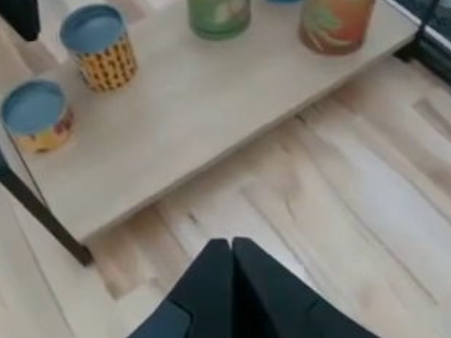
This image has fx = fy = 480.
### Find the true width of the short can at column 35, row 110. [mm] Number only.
60

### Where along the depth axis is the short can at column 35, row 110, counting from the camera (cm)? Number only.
45.2

